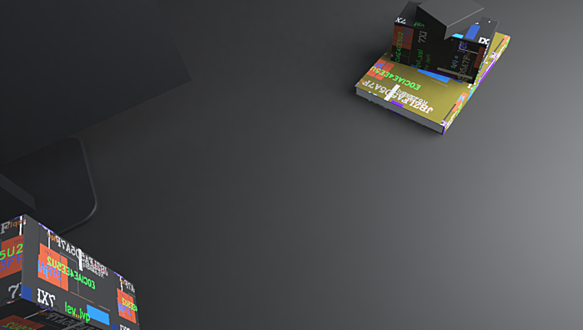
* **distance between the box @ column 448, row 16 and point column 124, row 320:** 53.7 centimetres
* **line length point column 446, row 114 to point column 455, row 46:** 9.2 centimetres
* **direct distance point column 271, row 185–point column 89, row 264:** 23.8 centimetres
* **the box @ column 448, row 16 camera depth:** 51.4 centimetres
